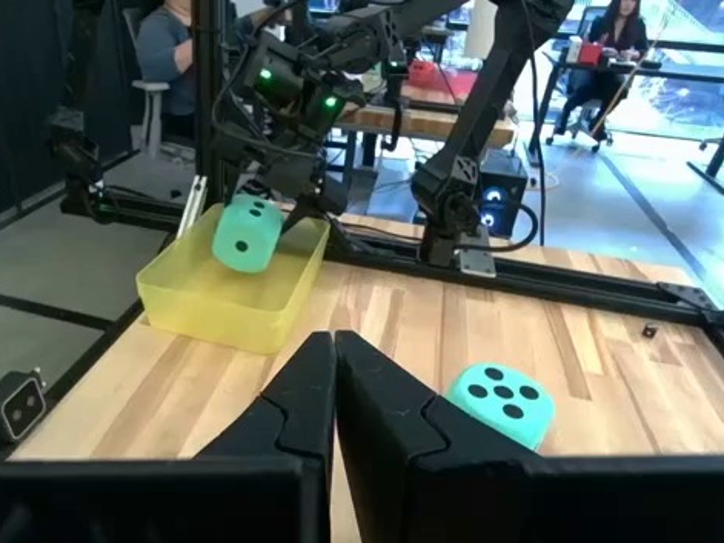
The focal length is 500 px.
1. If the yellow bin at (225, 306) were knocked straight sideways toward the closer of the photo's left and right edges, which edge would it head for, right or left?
left
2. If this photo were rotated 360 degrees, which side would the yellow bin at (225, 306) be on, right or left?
left
